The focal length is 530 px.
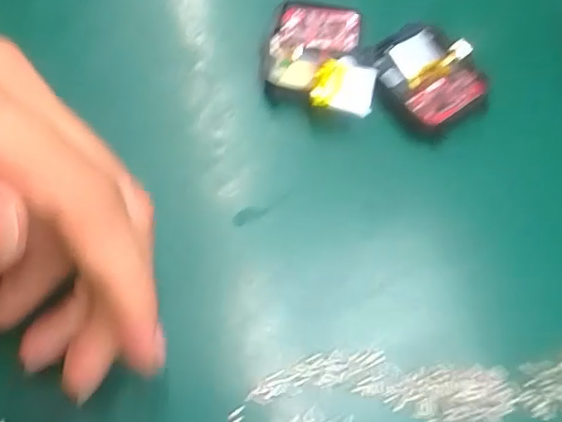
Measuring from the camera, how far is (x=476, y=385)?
17.5 centimetres

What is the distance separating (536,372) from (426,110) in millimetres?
98

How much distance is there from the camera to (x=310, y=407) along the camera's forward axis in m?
0.169

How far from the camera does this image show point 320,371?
173 millimetres

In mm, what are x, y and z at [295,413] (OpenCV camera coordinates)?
(4, 64, 168)

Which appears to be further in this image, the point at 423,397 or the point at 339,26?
the point at 339,26

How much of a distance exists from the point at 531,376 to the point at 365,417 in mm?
58

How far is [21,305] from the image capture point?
0.153 meters

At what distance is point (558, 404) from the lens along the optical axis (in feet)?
0.576

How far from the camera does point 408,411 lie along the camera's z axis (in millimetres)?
171

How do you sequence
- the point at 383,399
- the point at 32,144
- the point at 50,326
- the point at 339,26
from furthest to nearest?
the point at 339,26 → the point at 383,399 → the point at 50,326 → the point at 32,144

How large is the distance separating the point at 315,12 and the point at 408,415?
15.2 cm

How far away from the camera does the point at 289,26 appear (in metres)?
0.212

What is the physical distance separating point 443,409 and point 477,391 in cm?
1.3

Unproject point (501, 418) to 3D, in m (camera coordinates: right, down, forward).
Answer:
(0.070, 0.066, 0.172)

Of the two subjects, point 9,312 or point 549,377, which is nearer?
point 9,312

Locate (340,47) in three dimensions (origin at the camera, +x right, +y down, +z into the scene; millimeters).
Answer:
(24, -65, 212)

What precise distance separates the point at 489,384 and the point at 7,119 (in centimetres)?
16.0

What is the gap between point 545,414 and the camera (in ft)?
0.571

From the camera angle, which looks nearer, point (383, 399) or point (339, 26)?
point (383, 399)

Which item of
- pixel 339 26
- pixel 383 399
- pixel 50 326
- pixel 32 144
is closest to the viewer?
pixel 32 144

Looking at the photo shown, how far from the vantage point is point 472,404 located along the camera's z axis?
0.173 m
